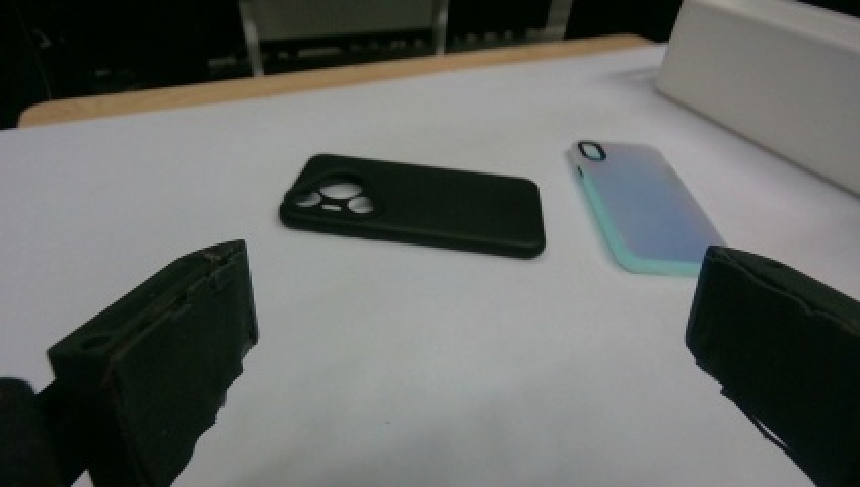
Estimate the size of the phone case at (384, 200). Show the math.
Actual span ≈ 16.0 cm
Opposite edges: (291, 189), (540, 220)
Span in pixels = √((540 − 291)² + (220 − 189)²) = 251 px
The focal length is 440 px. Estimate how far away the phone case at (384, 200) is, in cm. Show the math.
Depth = focal length × actual span / span in pixels = 440 × 16.0 / 251 = 28.0 cm
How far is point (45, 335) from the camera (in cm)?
20.2
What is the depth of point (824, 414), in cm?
6.2
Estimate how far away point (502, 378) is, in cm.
20.4
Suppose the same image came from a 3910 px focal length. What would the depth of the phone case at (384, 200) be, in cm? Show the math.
Depth = focal length × actual span / span in pixels = 3910 × 16.0 / 251 = 249.2 cm
